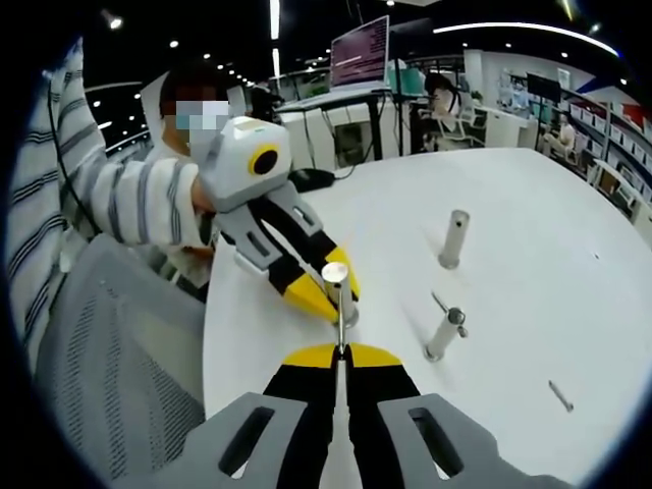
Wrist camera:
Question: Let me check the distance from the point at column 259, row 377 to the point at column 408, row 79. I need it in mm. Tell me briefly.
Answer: Close to 1945 millimetres.

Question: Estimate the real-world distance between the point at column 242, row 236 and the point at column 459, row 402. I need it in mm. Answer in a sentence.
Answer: They're about 219 millimetres apart.

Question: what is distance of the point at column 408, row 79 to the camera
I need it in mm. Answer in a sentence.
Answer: The point at column 408, row 79 sits about 1264 millimetres away.

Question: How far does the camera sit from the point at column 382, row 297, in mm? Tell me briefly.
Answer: Approximately 206 millimetres.

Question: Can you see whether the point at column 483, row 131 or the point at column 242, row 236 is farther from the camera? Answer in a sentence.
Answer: The point at column 483, row 131 is further away.

